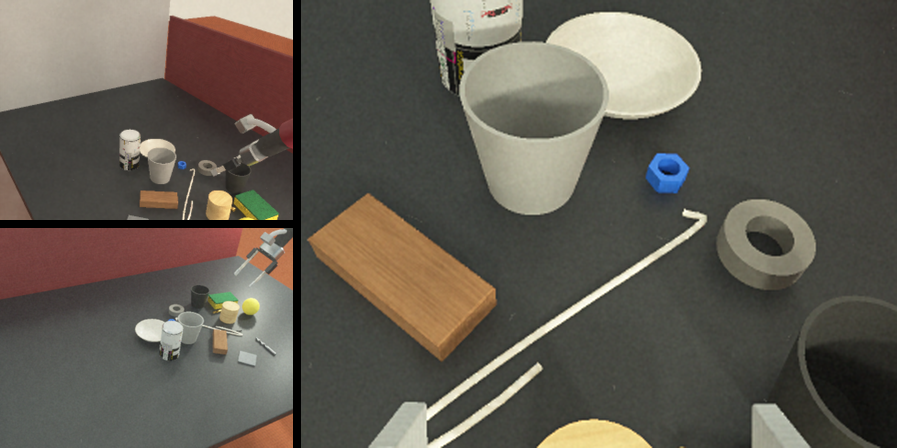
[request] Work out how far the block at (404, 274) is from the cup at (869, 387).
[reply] 266 mm
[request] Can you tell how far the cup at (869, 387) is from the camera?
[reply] 322 mm
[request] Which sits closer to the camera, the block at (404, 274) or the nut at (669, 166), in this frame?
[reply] the block
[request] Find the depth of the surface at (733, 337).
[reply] 355 mm
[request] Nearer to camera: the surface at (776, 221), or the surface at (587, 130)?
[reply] the surface at (587, 130)
